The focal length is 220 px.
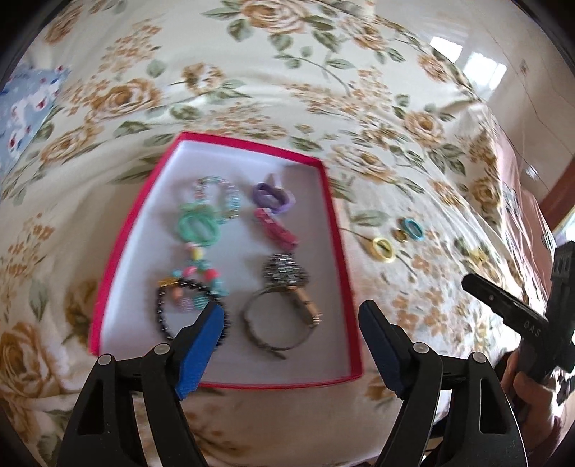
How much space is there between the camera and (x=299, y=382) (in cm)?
15.8

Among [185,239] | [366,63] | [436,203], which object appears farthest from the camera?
[366,63]

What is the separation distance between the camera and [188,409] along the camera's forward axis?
0.427 ft

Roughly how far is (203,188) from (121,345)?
0.19 meters

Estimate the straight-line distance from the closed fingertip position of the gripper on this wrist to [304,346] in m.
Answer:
0.07

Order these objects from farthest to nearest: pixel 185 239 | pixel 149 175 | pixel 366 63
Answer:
pixel 366 63
pixel 149 175
pixel 185 239

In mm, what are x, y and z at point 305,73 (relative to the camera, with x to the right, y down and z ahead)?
(34, -425, 426)

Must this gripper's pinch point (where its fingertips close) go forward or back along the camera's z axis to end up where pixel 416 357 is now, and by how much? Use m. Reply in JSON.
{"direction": "back", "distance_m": 0.067}

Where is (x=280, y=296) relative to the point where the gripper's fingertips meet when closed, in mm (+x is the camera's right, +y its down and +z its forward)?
(-9, 11, 68)

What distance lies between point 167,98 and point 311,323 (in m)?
0.49

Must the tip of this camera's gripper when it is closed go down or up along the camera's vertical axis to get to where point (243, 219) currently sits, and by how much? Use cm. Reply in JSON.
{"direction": "up", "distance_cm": 6.4}

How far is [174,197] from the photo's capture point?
22.4 centimetres

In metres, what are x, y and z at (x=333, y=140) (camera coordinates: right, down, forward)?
(0.086, -0.215, 0.411)

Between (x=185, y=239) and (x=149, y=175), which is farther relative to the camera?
(x=149, y=175)

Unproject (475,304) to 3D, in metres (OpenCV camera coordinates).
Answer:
(0.301, 0.095, 0.259)

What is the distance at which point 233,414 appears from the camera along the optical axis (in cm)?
13.4

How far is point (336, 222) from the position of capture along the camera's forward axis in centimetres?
24.5

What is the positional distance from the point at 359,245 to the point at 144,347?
10.12 inches

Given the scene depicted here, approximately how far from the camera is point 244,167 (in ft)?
0.94

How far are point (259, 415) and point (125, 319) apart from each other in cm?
13.5

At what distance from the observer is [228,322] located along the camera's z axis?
0.17 metres

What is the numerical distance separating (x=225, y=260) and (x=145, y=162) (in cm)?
18.8

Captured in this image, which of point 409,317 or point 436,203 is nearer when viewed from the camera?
point 409,317

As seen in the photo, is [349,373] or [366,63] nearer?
[349,373]

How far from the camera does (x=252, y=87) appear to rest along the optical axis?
0.42 m

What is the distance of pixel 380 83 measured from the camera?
478 millimetres

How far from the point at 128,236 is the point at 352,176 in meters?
0.34
